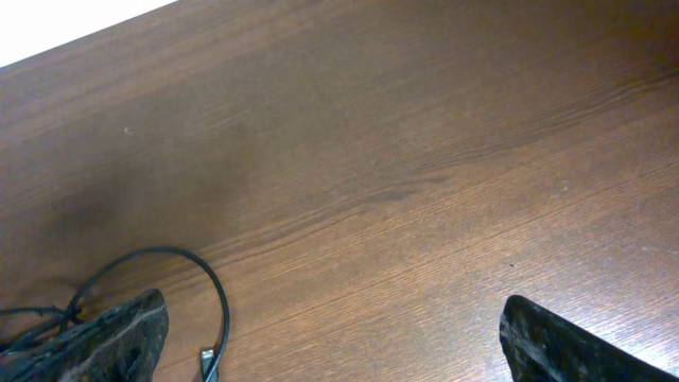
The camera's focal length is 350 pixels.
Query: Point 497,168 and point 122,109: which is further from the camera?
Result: Point 122,109.
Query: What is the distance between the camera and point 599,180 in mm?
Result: 361 mm.
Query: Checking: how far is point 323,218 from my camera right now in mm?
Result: 378 mm.
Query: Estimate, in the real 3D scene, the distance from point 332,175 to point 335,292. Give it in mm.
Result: 128 mm.
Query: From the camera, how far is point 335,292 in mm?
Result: 350 mm.
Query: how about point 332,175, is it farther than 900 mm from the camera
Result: No.
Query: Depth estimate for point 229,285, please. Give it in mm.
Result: 363 mm.
